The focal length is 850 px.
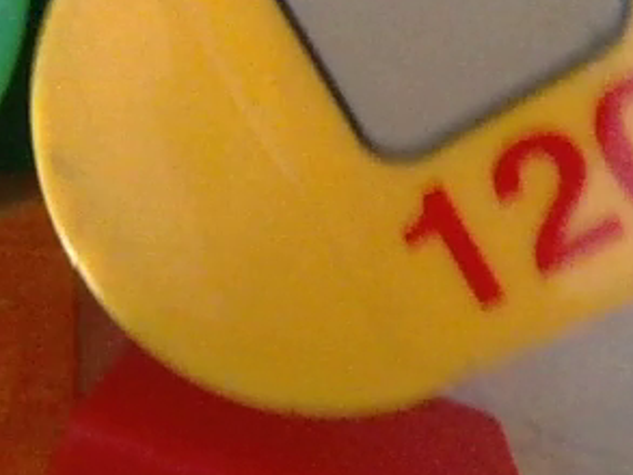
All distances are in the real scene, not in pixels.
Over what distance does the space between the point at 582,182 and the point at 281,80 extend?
0.79 inches

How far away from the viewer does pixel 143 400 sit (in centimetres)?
6.6

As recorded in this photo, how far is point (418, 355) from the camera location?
0.06m

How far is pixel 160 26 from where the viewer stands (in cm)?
5.4

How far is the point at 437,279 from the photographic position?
0.06m

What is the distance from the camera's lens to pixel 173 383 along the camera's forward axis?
7.1 centimetres

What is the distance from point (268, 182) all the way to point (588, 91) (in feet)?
0.07

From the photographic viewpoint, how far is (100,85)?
2.17 inches

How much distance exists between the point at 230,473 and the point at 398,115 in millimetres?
28

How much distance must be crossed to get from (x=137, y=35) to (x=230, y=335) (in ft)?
0.07

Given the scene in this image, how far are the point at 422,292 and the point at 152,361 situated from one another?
28mm

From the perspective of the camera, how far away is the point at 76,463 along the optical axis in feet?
0.20

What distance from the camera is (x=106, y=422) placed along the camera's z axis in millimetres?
62

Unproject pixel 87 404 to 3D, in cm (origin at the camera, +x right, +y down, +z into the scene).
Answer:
(-1.7, 1.3, 6.3)

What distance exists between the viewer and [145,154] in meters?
0.06

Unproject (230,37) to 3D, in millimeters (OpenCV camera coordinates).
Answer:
(-6, -13, 54)

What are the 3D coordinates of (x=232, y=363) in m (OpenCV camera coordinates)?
(-0.006, 0.009, 0.059)
